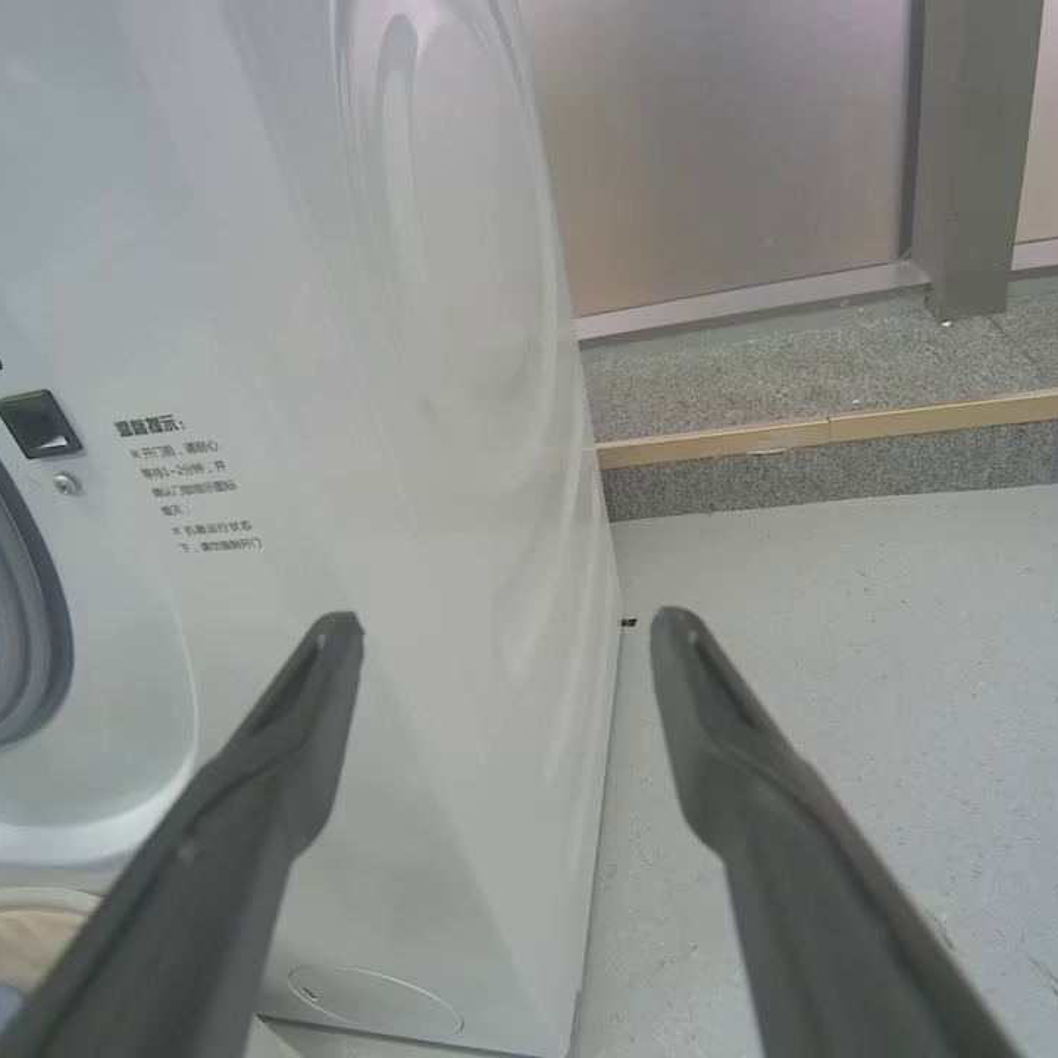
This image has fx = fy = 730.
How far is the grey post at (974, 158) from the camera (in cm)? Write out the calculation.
Real span ≈ 13.0 cm
Endpoints: (915, 156), (1024, 161)
Span in the image = √((1024 − 915)² + (161 − 156)²) = 109 px
Distance = focal length × real span ÷ span in the image = 730 × 13.0 ÷ 109 = 87.1 cm
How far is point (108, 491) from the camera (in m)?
0.249
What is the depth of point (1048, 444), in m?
0.805
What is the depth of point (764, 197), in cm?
103.4
